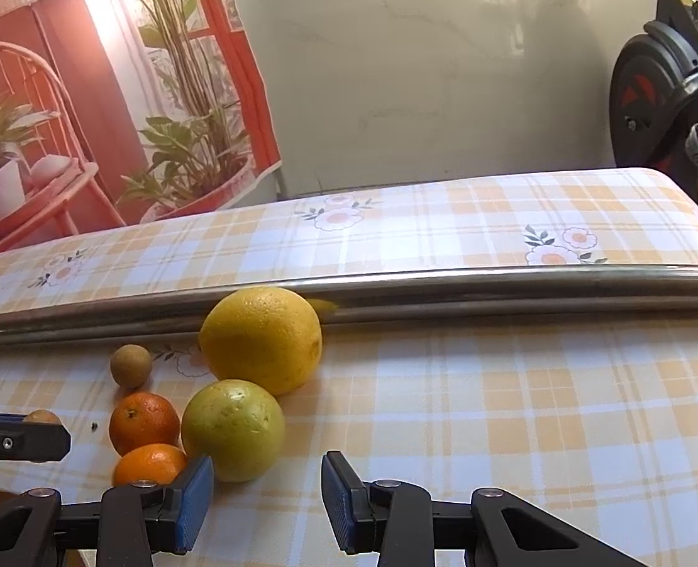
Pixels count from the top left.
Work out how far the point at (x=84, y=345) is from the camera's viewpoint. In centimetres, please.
It's 30.4 centimetres away.

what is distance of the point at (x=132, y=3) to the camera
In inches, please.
30.1 inches, roughly.

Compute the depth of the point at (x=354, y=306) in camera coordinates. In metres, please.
The point at (x=354, y=306) sits about 0.266 metres away.

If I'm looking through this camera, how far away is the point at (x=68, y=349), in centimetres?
The camera is 30.2 centimetres from the point at (x=68, y=349).

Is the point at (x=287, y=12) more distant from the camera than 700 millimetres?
yes

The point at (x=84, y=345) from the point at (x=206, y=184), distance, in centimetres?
Around 79.9 centimetres, point to point.

